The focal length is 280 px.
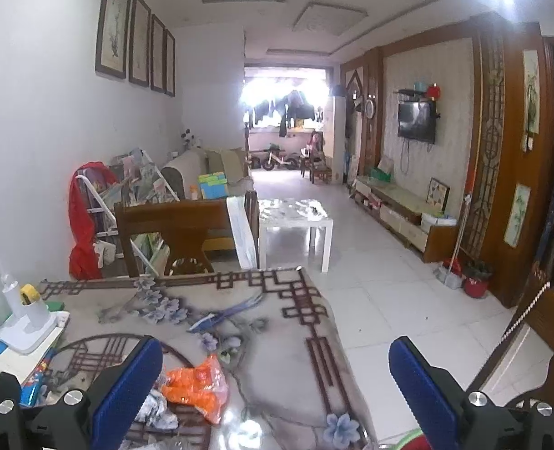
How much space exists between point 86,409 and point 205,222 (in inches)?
27.74

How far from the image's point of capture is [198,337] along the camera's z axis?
1.645 feet

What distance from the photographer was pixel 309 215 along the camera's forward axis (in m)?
2.09

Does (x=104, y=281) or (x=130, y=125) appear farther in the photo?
(x=130, y=125)

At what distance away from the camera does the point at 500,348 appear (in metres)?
0.38

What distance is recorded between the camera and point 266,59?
15.190 ft

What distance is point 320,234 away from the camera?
236.2 cm

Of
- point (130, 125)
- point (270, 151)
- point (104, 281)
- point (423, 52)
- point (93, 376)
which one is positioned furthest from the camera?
point (270, 151)

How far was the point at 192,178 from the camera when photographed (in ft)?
7.40

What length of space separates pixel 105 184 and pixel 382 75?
12.288 feet

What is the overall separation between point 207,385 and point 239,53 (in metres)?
3.68

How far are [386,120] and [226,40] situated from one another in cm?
235.4

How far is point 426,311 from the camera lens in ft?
5.35

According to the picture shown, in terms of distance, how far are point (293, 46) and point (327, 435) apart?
15.919 feet

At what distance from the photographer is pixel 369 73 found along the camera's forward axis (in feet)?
11.80

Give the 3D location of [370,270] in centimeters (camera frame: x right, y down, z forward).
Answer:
(75.8, 35.7, 215.1)

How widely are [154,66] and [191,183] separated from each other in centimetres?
114.4

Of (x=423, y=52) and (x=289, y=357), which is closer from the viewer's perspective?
(x=289, y=357)

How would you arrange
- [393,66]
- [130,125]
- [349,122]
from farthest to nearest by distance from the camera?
[349,122] > [393,66] > [130,125]

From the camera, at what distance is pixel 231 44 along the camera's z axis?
2967 millimetres

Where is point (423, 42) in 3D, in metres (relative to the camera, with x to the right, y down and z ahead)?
(1.625, -2.133, 2.336)

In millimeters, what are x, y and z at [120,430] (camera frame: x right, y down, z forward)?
(-51, 63, 60)

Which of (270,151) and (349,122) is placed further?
(270,151)
